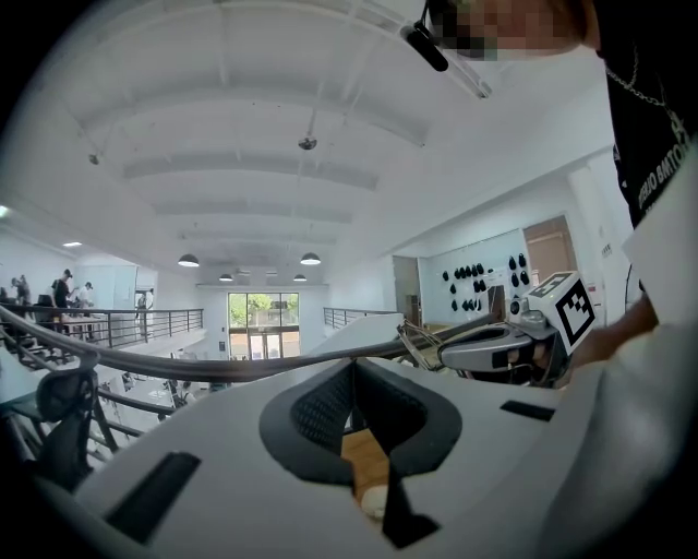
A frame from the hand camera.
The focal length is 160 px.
Depth reading at the point at (256,198)? Round it.
Roughly 11 feet.

whats closer to the camera the point at (238,222) or the point at (293,230)
The point at (238,222).

The point at (274,210) is less than 10 feet from camera, true?
No.

